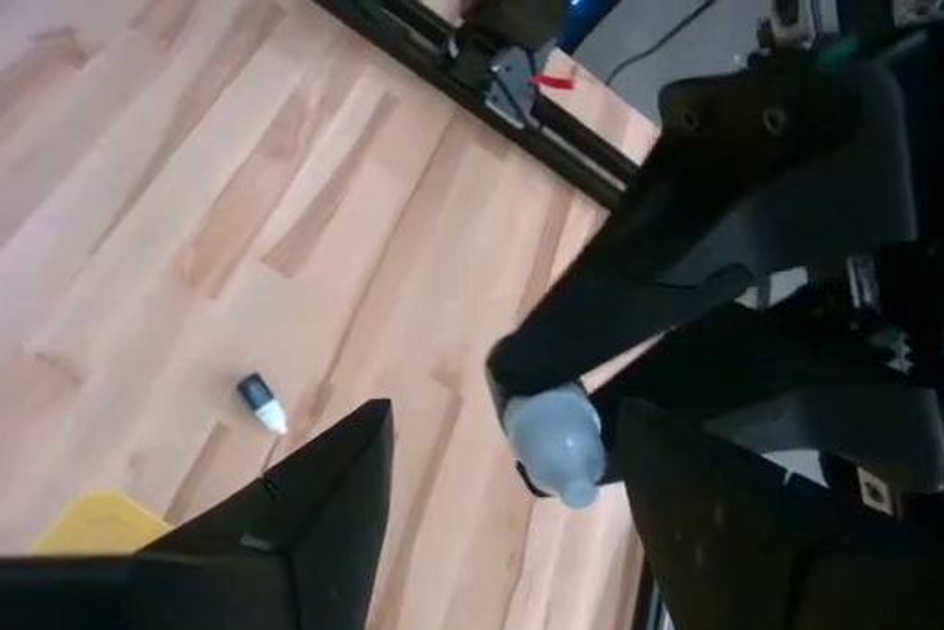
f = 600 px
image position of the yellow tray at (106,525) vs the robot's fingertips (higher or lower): lower
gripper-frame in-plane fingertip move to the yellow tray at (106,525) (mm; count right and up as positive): (-209, -163)
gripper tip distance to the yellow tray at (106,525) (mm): 317
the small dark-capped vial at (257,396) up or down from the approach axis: down
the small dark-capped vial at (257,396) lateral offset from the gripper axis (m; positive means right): -0.159
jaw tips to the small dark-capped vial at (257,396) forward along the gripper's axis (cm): 29.4
